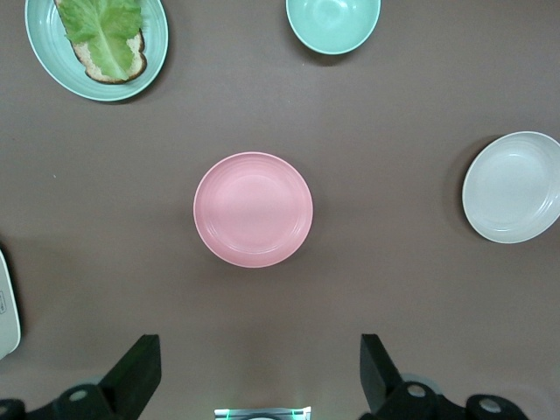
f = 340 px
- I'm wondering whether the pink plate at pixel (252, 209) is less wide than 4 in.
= no
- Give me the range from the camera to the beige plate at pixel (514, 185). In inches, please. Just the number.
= 23.3
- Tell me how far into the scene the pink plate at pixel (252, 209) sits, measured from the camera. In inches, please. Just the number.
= 23.0
